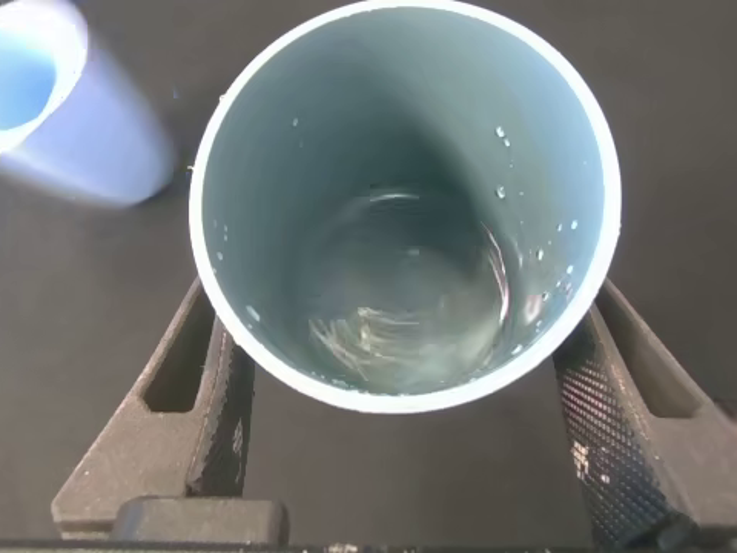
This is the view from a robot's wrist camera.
In this photo, of the point at x=86, y=495 and the point at x=60, y=249, the one closer to the camera is the point at x=86, y=495.
The estimated depth of the point at x=416, y=429 from the camera is 26.2 cm.
Looking at the point at x=696, y=329 and the point at x=158, y=174, what sits nearer the lens is the point at x=696, y=329.
The camera is separated from the point at x=320, y=473 by 26.5 cm.
The range from the camera to the point at x=54, y=298 is 32.1 cm.
